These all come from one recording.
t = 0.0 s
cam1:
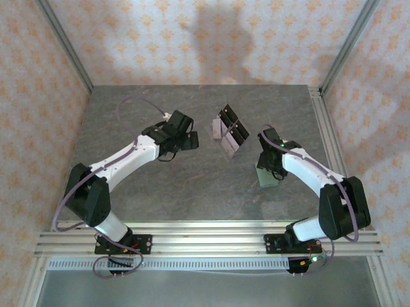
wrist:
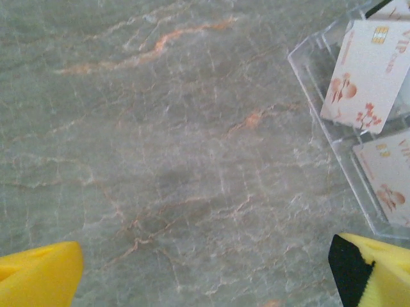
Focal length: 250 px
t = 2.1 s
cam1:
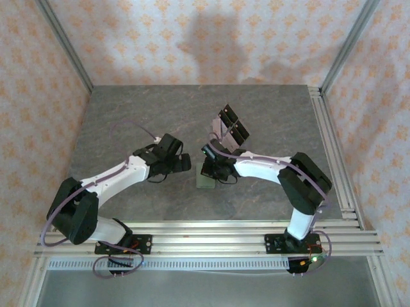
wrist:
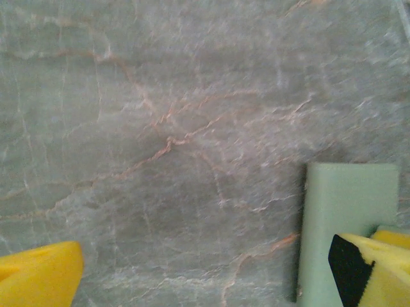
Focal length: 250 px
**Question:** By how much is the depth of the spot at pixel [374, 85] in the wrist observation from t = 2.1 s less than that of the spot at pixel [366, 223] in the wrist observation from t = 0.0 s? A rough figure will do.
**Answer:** 5 centimeters.

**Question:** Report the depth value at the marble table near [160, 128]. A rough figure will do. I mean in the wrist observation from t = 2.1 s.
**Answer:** 16 centimeters.

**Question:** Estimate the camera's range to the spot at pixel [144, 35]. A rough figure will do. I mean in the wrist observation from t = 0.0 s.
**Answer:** 24 centimeters.

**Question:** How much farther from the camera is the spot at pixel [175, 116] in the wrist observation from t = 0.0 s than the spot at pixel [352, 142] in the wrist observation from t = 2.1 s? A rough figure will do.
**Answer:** 4 centimeters.

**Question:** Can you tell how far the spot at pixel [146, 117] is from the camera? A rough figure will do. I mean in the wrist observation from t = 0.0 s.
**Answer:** 23 centimeters.

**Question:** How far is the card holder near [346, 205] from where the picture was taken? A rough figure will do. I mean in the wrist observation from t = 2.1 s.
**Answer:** 17 centimeters.

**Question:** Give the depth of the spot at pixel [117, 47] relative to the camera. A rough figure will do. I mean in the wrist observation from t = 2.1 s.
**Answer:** 16 centimeters.

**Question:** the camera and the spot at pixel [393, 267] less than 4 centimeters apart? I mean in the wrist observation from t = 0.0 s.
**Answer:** No.

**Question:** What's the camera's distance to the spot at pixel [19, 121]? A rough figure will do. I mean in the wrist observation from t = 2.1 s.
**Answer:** 15 centimeters.

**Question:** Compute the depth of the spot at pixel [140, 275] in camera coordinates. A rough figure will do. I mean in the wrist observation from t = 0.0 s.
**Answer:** 21 centimeters.

